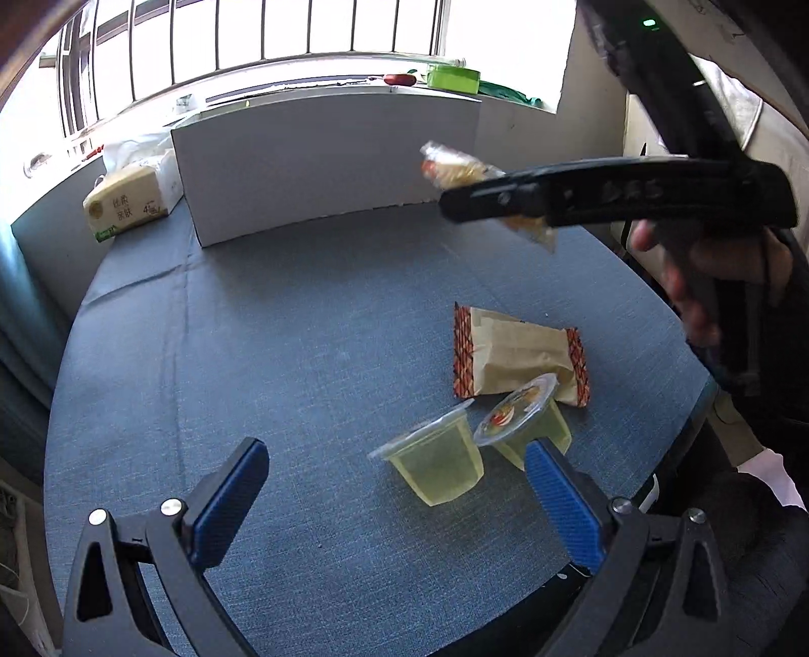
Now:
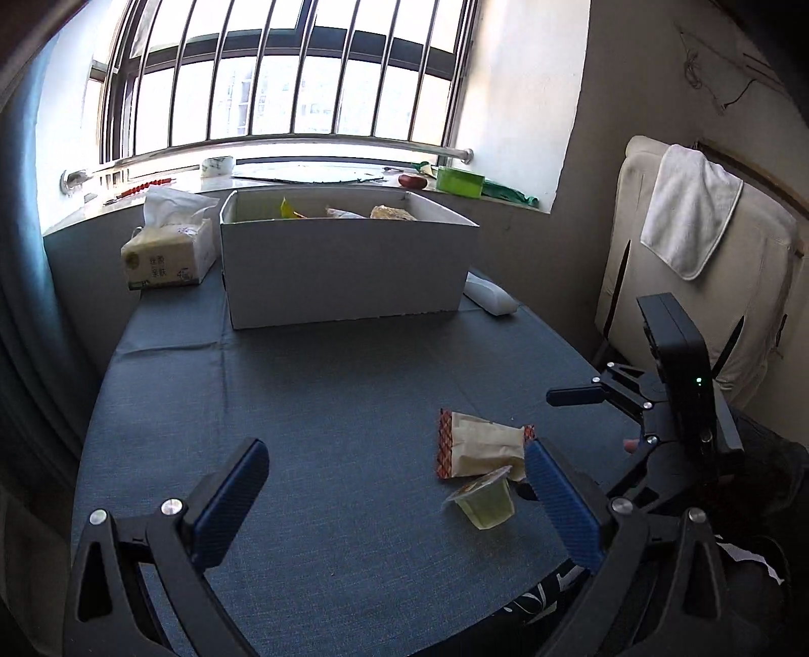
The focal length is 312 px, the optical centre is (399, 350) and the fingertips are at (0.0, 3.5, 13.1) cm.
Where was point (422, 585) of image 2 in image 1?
[447, 553]
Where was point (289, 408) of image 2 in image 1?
[260, 320]
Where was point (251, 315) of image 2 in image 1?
[220, 229]
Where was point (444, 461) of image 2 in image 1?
[463, 372]
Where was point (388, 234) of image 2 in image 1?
[373, 128]
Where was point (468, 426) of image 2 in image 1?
[493, 325]
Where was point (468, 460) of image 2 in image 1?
[496, 370]
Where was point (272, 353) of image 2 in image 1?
[242, 263]
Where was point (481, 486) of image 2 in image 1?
[521, 422]
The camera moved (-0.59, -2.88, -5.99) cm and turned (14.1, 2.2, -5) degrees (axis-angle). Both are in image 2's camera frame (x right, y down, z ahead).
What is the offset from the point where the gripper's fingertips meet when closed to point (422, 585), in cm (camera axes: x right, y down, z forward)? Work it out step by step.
In image 1: (447, 553)
Lens distortion: too large to triangulate
Depth ≈ 14.6 cm
Right of the camera ≈ 1.4 cm
Down from the camera ≈ 14.0 cm
From the fingertips = (right, down, depth) − fingertips = (1.4, 14.0, 14.6) − (0.0, 3.5, 13.1) = (1.4, 10.5, 1.5) cm
Between the fingers? no
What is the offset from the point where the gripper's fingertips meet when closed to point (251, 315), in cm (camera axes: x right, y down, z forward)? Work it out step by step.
In image 1: (220, 229)
Lens distortion: too large to triangulate
Depth ≈ 30.5 cm
Right of the camera ≈ -15.8 cm
Down from the camera ≈ -3.8 cm
From the fingertips = (right, down, depth) − fingertips = (-15.8, -3.8, 30.5) − (0.0, 3.5, 13.1) = (-15.8, -7.3, 17.4) cm
Between the fingers? no
